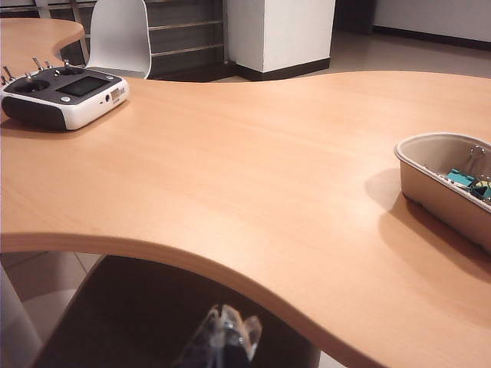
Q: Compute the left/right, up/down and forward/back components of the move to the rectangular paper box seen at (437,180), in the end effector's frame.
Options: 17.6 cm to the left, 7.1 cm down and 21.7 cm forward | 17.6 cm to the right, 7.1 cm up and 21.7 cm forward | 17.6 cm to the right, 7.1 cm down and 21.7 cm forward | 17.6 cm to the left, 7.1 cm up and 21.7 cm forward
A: 17.6 cm to the right, 7.1 cm down and 21.7 cm forward
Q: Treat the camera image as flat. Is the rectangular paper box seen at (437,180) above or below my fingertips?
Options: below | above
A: above
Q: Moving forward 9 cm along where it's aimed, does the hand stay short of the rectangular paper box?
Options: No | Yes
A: Yes
